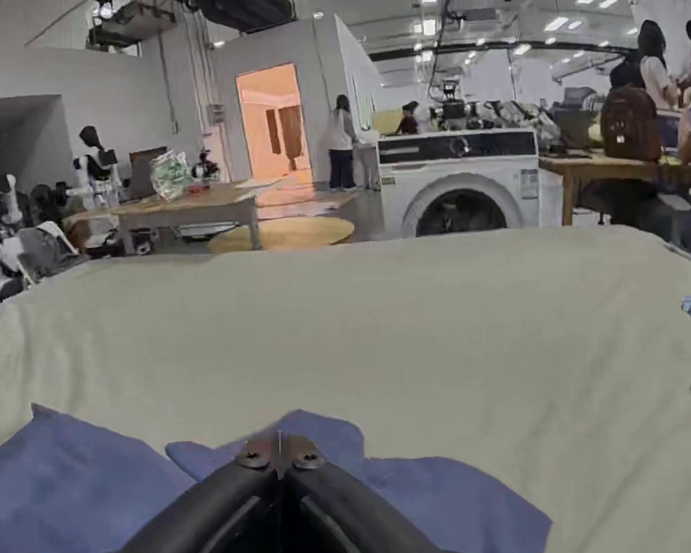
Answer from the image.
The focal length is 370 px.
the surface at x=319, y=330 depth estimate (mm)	574
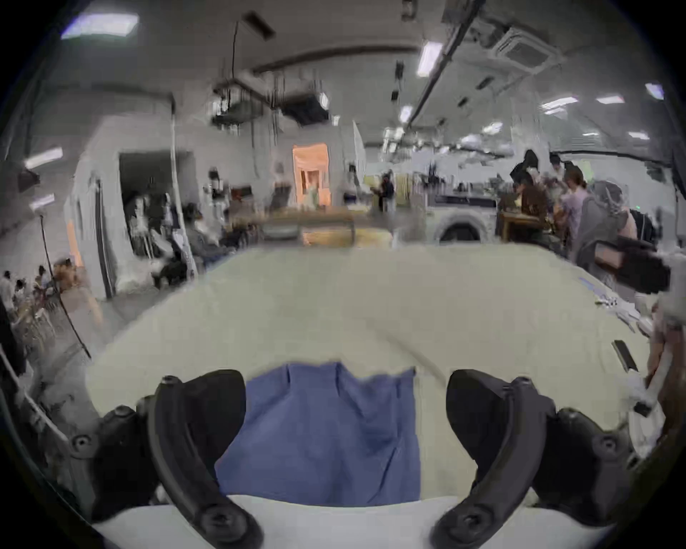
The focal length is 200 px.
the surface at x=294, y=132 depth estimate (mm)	5086
